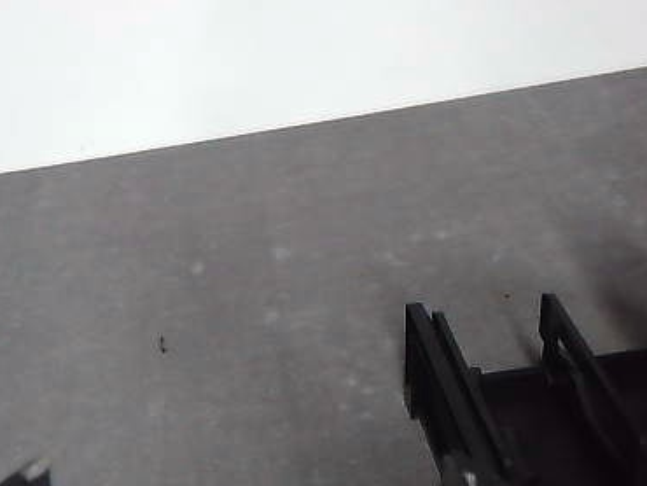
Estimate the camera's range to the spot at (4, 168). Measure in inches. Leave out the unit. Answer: 29.1
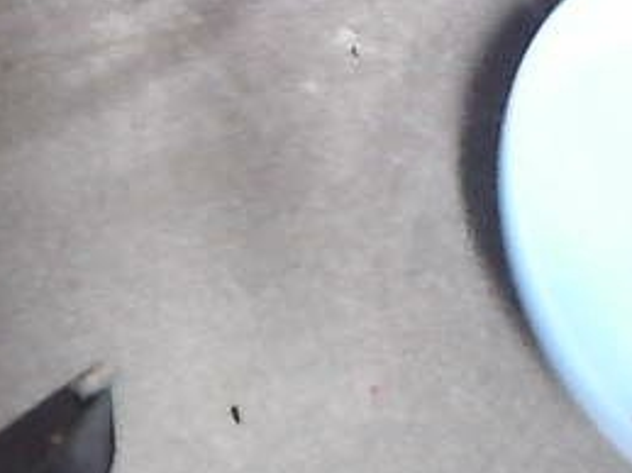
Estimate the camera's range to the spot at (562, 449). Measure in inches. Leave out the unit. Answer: 14.1
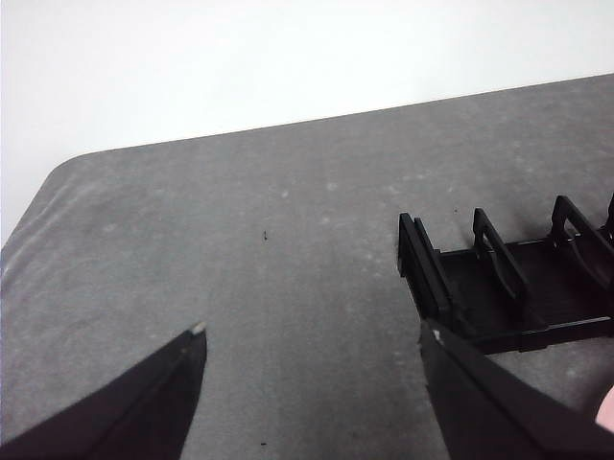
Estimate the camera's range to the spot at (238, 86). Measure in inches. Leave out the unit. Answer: 27.7
